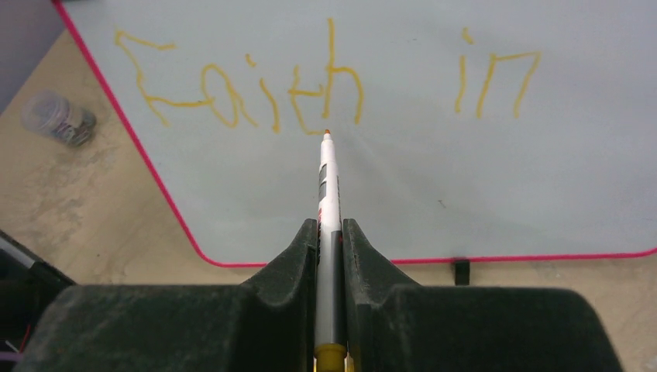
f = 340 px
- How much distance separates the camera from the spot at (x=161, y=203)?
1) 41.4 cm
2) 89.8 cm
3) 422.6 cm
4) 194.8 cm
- 1) 41.4 cm
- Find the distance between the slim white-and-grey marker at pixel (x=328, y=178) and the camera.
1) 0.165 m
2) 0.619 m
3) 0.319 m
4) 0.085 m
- 1) 0.165 m
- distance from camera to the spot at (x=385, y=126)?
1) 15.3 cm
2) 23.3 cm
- 2) 23.3 cm
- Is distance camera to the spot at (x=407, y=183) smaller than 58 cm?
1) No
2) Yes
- 2) Yes
